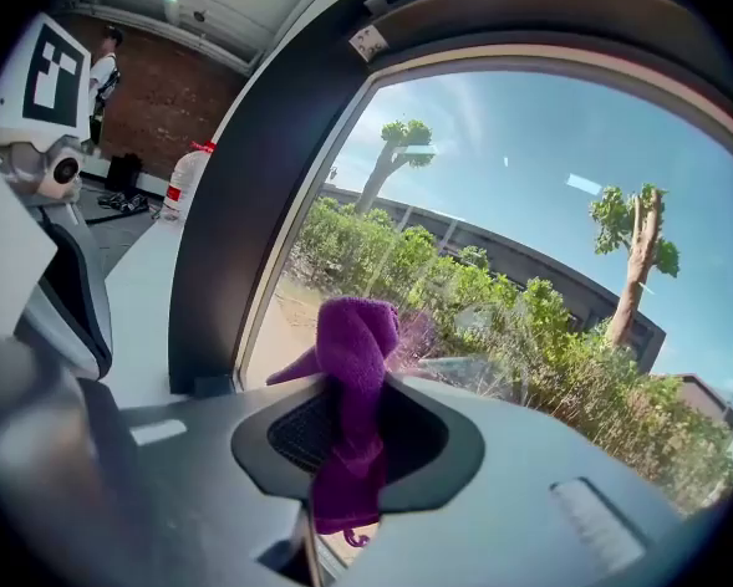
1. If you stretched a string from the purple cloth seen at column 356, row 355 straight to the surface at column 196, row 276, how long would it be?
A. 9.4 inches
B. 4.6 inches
A
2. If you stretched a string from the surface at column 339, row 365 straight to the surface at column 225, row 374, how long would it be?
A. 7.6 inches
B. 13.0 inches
B
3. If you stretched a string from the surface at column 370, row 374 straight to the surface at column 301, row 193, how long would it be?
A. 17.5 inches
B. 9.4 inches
B
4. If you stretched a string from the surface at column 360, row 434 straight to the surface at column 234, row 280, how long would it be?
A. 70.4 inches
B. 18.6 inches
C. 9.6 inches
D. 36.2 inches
C
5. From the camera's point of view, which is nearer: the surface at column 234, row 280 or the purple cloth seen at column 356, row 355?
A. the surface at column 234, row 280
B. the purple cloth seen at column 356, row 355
B
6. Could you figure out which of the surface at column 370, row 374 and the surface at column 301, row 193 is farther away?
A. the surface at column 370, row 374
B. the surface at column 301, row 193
B
